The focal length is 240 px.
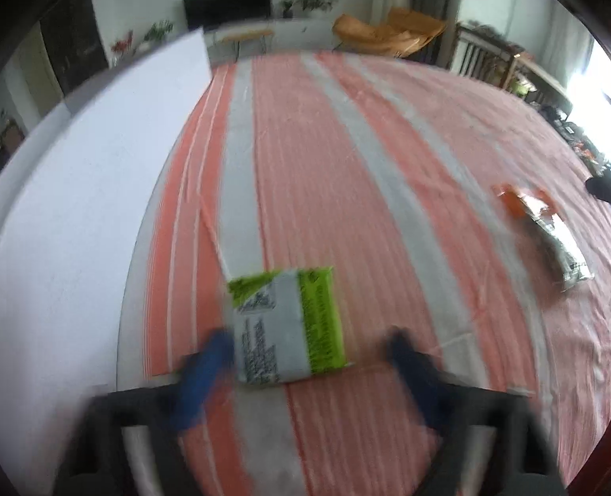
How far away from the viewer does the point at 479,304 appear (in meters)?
0.12

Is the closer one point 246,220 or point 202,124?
point 246,220

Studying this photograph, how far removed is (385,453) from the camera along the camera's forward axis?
87 mm

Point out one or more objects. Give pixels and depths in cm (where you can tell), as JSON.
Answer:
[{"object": "white board", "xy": [86, 184]}, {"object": "green packet", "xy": [288, 322], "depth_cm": 10.7}, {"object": "striped tabletop", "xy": [383, 160], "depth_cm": 18.8}]

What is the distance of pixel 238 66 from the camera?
1.121 ft

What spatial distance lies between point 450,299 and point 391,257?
0.05 meters

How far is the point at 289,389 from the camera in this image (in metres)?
0.11

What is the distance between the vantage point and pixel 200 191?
17.8 cm

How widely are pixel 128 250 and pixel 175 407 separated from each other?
0.414 feet

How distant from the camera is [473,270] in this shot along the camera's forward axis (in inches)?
5.34

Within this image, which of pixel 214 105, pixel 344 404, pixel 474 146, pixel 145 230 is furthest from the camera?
pixel 214 105

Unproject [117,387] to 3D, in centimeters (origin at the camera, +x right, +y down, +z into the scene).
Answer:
(-11.9, 8.4, 10.0)

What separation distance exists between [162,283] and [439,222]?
194 millimetres

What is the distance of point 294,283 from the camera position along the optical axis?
0.371 feet

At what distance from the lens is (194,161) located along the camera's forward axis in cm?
19.9

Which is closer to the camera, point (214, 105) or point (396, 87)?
point (214, 105)

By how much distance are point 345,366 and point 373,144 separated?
0.18 metres

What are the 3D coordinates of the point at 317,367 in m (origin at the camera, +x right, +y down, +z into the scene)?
(0.005, 0.053, 0.098)
